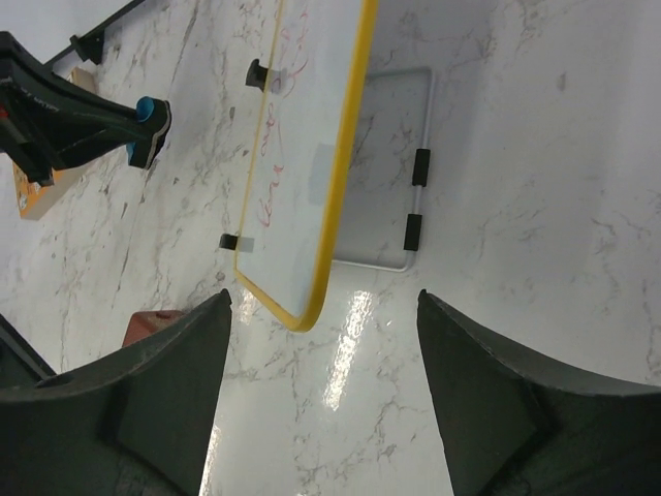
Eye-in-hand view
how far ahead of the gripper tips is the whiteboard at (311, 103) along its axis
Give it in centimeters.
10.5
Is the gripper's aim off the whiteboard at (311, 103) by no more than 5 centimeters? (Y/N)
Y
